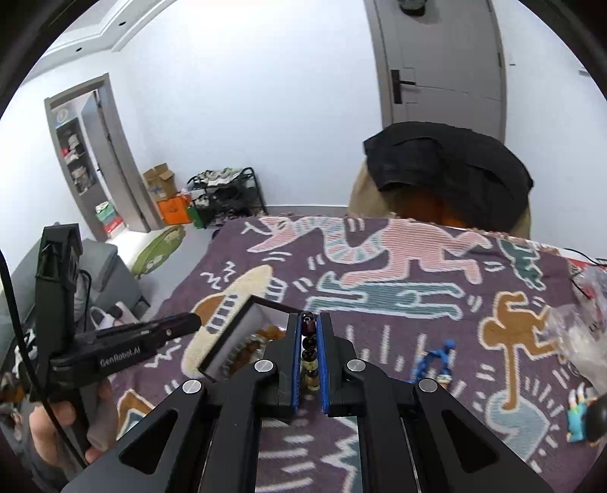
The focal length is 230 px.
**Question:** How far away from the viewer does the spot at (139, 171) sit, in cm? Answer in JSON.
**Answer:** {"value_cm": 202}

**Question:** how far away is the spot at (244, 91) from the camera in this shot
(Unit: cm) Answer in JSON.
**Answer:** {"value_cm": 135}

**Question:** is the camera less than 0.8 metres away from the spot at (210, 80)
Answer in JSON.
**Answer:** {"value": false}

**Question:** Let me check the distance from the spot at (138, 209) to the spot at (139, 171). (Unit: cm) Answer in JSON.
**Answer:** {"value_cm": 49}

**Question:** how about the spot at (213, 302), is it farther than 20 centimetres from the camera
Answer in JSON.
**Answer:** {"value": true}

